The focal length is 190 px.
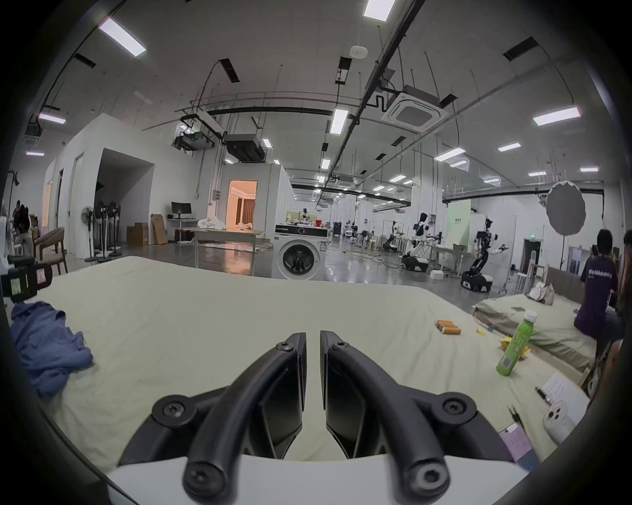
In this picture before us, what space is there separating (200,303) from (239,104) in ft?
24.056

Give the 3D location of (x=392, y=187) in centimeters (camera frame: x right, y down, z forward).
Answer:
(361.1, -306.9, 801.8)

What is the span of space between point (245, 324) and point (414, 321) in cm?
57.3

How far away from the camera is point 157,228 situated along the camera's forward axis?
13.398 feet

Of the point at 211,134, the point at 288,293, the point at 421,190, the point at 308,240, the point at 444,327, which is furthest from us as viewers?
the point at 421,190

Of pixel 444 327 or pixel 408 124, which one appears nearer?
pixel 444 327

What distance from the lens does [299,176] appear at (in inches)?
339.28

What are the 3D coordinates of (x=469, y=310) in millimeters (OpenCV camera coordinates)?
(2192, 819, 1998)

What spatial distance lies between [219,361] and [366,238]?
7.944 m

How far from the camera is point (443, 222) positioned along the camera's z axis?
6.218m

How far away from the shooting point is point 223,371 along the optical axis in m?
0.296

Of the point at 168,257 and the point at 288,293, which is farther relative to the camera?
the point at 168,257

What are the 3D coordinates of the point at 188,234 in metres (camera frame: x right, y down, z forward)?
(-4.171, -0.599, 5.177)

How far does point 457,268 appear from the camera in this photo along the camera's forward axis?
4491mm

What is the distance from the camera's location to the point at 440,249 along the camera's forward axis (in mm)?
4257

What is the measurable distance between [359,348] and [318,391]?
18.2cm

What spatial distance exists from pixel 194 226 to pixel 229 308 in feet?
21.570

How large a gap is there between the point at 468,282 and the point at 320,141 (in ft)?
27.563

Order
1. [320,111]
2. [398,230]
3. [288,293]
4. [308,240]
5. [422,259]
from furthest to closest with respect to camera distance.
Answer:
1. [398,230]
2. [422,259]
3. [320,111]
4. [308,240]
5. [288,293]

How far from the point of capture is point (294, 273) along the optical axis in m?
2.117

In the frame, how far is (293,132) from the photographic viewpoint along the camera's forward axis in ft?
25.055

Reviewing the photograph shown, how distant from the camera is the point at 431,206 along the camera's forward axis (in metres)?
6.176

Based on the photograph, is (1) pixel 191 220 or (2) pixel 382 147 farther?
(2) pixel 382 147
